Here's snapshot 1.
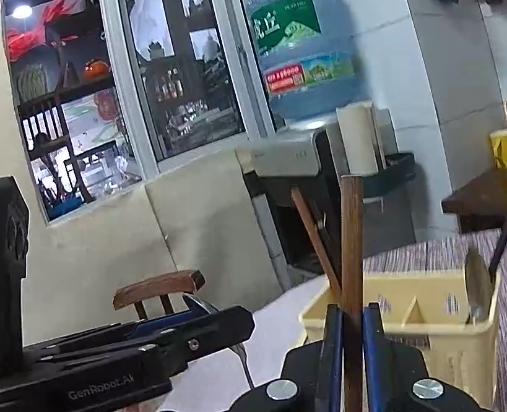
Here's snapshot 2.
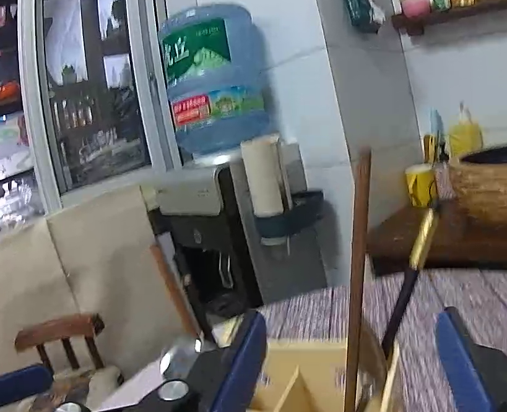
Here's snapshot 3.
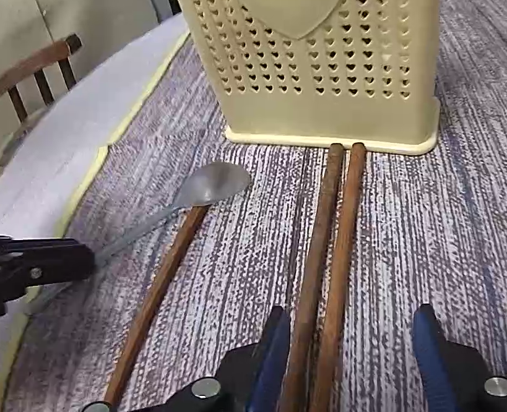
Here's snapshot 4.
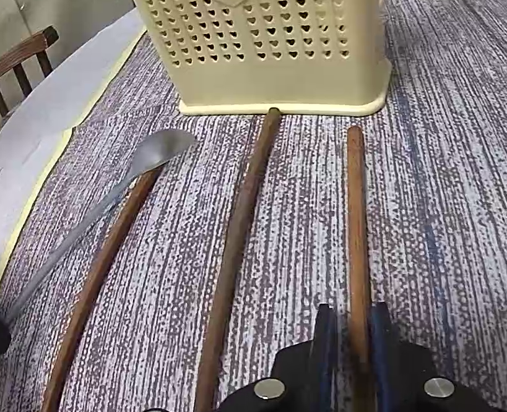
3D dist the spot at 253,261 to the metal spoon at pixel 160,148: 4 inches
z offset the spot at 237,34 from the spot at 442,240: 2 inches
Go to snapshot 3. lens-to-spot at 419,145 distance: 7 inches
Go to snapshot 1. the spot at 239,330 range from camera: 7 inches
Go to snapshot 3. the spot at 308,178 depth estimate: 8 inches
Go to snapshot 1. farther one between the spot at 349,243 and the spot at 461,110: the spot at 461,110
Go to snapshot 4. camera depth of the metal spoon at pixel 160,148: 9 inches
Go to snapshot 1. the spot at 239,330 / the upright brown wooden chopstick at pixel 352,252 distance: 4 inches
